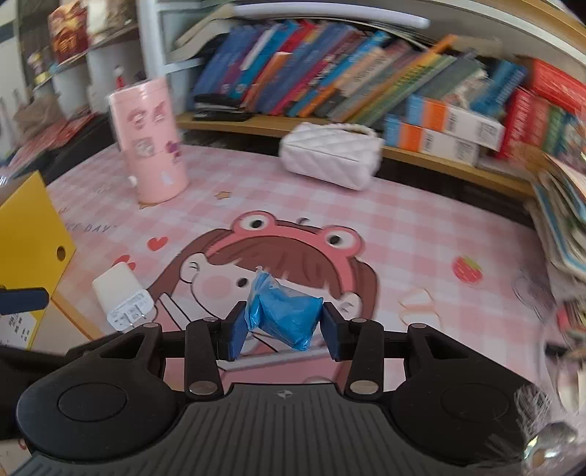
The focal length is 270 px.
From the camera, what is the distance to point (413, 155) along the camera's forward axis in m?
0.337

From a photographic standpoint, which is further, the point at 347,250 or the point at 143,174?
the point at 143,174

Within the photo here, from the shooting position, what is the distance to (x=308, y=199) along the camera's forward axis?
1.062ft

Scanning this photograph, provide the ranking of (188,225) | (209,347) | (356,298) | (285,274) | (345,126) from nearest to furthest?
(209,347) < (356,298) < (285,274) < (188,225) < (345,126)

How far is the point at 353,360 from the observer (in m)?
0.069

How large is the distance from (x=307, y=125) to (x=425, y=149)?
172 millimetres

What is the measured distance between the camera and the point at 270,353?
182 mm

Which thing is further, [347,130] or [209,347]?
[347,130]

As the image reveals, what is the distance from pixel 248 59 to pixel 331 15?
0.173 metres

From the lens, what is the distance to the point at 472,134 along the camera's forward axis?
0.285 metres

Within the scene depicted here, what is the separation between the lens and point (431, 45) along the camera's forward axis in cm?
28.8

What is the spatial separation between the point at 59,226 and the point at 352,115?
450 mm

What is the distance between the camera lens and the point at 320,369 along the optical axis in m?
0.172

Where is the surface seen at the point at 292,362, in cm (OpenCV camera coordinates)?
(0.6, 8.2, 17.7)

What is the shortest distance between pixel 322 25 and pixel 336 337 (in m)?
0.446

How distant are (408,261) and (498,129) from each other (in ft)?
0.796

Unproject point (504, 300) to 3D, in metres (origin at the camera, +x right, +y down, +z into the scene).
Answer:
(0.214, 0.055, 0.196)

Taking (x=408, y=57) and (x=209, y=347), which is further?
(x=408, y=57)

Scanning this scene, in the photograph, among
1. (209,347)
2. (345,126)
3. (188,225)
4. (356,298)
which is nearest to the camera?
(209,347)

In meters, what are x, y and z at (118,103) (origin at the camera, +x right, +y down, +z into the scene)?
(-0.186, -0.158, 0.238)

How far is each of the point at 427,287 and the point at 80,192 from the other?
54.3cm

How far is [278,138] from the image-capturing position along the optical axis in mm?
434

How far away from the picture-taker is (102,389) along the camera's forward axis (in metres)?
0.046
